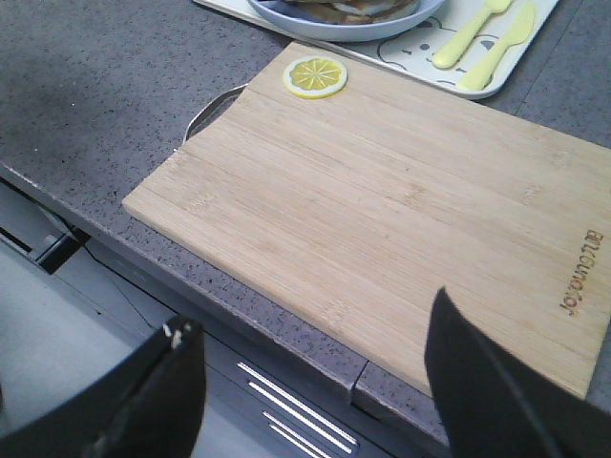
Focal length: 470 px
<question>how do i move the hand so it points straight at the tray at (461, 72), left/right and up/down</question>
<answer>Go 14.4 cm right and 4.3 cm up.</answer>
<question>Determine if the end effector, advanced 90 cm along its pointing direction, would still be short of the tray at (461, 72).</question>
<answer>nope</answer>
